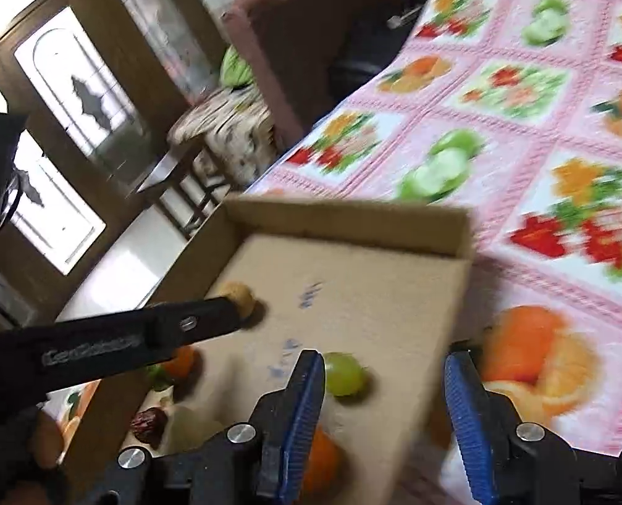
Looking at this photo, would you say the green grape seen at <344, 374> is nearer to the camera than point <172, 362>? yep
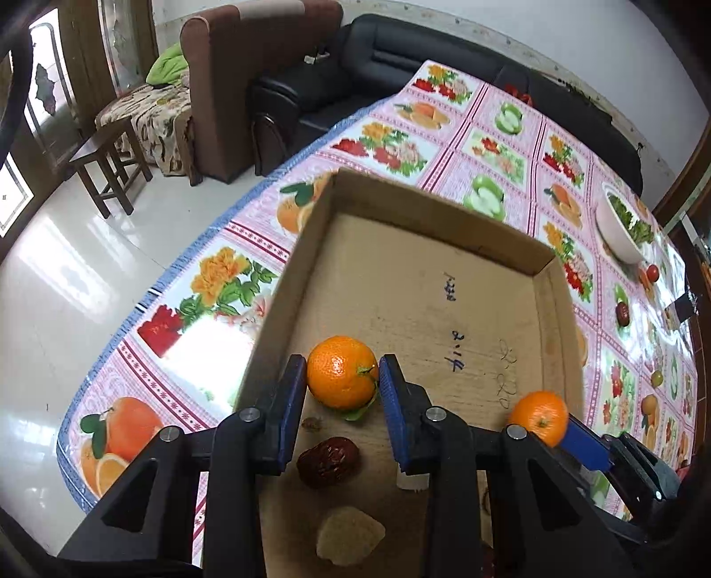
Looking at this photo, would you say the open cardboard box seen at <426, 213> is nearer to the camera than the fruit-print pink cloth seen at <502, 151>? yep
